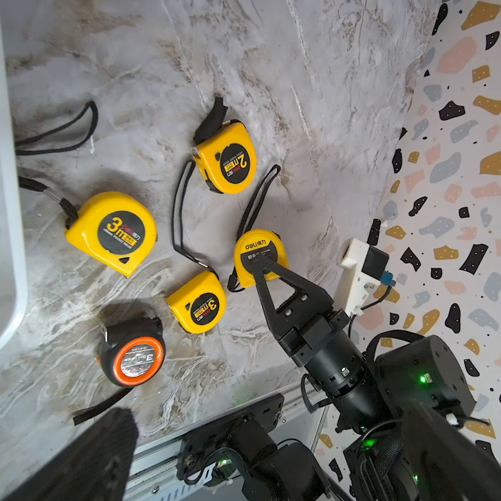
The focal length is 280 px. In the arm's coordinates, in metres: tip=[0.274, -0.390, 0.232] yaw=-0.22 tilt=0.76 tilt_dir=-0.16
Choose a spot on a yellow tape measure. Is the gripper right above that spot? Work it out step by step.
Yellow tape measure: at (256, 247)
Going straight down, the gripper lands at: (101, 252)
Gap right in the picture ≈ 0.145 m
Gap up in the picture ≈ -0.032 m
Picture right, in the arm's axes = (cos(yaw), sin(yaw)) = (cos(-0.22), sin(-0.22)) = (0.976, -0.218)
Picture up, in the arm's axes = (-sin(yaw), cos(yaw)) = (0.218, 0.976)
Move = gap right · picture right + gap up · picture up = 0.145 · (0.976, -0.218) + (-0.032) · (0.218, 0.976) = (0.135, -0.063) m
Goal = tip + move = (0.274, -0.390) + (0.135, -0.063) = (0.409, -0.453) m
Length of the move = √(0.135² + (-0.063)²) = 0.149 m
Lined up (within 0.02 m)? 0.149 ≥ 0.02, so no
